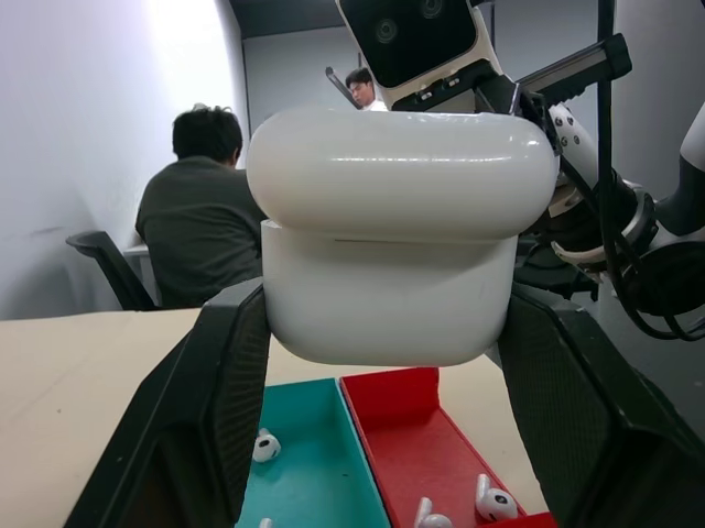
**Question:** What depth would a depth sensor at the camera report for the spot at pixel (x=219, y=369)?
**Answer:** I'd say 0.065 meters.

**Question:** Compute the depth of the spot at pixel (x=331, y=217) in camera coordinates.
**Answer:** Looks like 0.077 meters.

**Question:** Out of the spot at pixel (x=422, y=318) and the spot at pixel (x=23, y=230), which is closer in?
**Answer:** It's the spot at pixel (x=422, y=318).

